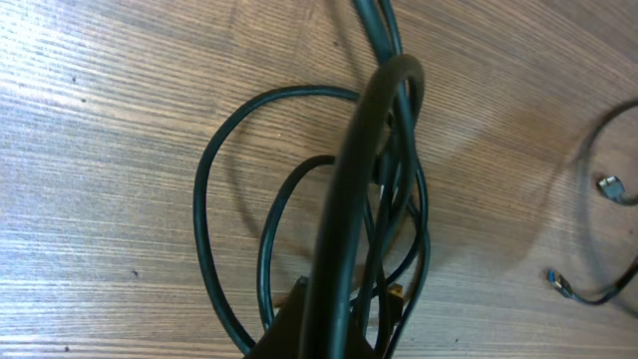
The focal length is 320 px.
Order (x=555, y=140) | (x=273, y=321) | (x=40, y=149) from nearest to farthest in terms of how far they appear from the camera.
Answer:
(x=273, y=321), (x=40, y=149), (x=555, y=140)

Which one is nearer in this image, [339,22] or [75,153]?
[75,153]

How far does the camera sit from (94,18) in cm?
14.6

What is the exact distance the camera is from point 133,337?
187 millimetres

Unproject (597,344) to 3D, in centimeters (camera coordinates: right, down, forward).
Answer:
(31.3, 18.5, 36.0)

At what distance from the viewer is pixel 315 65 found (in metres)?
0.184

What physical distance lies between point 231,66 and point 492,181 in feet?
0.679

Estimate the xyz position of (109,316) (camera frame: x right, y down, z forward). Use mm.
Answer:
(-118, 77, 180)

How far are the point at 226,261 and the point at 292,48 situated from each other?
130 mm

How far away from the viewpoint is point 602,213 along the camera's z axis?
30.6 centimetres

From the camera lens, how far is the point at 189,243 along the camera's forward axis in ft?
0.606

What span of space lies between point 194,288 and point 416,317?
172mm

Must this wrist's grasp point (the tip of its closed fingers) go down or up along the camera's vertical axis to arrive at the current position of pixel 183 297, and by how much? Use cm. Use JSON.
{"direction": "down", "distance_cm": 3.6}

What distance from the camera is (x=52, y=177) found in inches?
6.11

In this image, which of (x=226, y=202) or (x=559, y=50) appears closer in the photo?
(x=226, y=202)

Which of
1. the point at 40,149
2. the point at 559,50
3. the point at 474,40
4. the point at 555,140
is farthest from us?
the point at 555,140

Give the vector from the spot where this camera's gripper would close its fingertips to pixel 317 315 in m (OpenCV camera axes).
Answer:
(0.001, -0.010, -0.040)

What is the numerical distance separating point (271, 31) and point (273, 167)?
0.074 meters

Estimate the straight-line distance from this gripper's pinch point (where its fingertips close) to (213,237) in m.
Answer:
0.111

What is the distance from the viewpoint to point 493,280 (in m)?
0.278

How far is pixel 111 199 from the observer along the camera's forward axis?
16.6cm

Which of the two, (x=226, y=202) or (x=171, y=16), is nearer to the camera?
(x=171, y=16)

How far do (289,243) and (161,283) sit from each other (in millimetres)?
77

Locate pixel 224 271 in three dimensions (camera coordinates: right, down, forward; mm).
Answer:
(-58, 55, 196)

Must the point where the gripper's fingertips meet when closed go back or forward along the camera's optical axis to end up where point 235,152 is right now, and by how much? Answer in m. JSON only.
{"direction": "forward", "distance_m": 0.086}

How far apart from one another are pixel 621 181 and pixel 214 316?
37.4 centimetres

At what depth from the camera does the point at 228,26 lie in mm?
165
